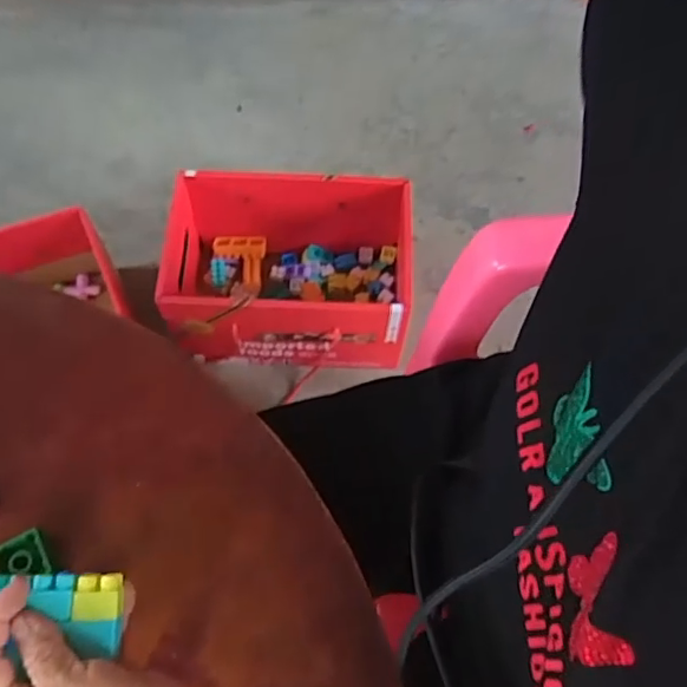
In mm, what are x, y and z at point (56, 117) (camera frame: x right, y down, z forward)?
(-562, -442, 1287)

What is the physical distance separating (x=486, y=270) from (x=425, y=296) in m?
0.646

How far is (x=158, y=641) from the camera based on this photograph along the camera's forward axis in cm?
42.0

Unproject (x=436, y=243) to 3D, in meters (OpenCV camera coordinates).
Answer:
(0.175, -0.188, 1.242)

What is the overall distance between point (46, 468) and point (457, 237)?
0.948 metres

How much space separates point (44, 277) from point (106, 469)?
783 mm

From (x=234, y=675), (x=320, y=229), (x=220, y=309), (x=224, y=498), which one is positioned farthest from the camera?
(x=320, y=229)

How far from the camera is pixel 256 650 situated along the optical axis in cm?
41.9

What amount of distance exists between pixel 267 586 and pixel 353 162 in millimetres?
997

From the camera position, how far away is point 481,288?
558mm

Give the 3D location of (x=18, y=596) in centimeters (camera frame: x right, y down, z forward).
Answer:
(-16.9, 13.1, 34.2)

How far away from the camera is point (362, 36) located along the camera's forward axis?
1445mm

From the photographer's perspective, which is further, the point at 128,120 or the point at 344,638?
the point at 128,120

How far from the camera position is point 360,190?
1.055 m

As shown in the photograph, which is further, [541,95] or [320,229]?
[541,95]

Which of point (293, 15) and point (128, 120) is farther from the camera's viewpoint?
point (293, 15)

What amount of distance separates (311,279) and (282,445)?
27.78 inches

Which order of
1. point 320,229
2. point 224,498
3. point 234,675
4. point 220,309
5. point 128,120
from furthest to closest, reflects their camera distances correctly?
point 128,120
point 320,229
point 220,309
point 224,498
point 234,675

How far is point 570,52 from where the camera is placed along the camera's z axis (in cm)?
141.6

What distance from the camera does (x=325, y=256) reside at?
1179 mm

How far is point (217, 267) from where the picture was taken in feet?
3.770

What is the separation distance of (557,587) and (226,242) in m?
0.934

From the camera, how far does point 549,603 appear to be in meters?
0.321
